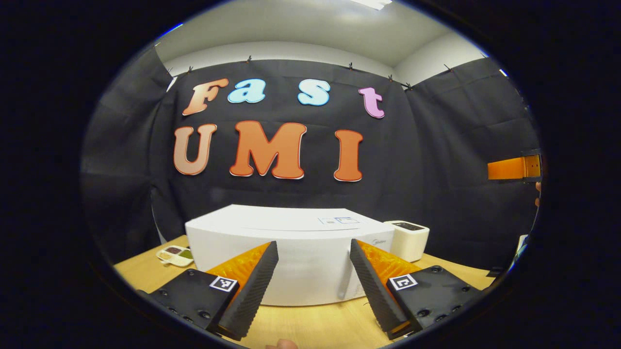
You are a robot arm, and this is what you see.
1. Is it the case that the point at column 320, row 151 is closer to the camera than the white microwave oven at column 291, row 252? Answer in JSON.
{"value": false}
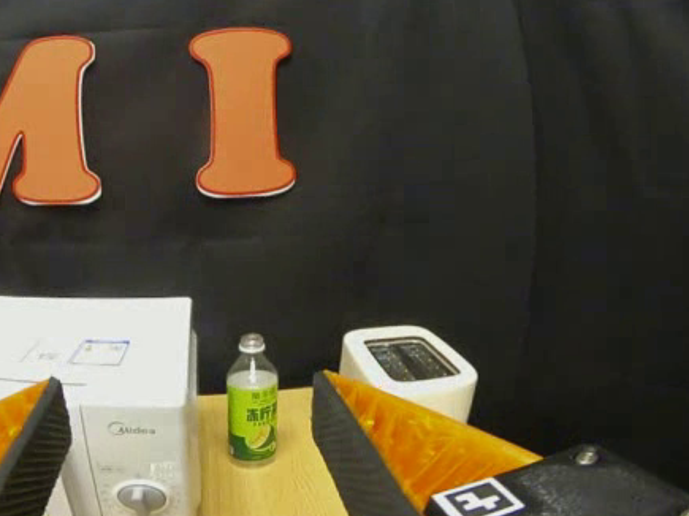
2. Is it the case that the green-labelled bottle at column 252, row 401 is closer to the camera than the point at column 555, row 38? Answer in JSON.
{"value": true}
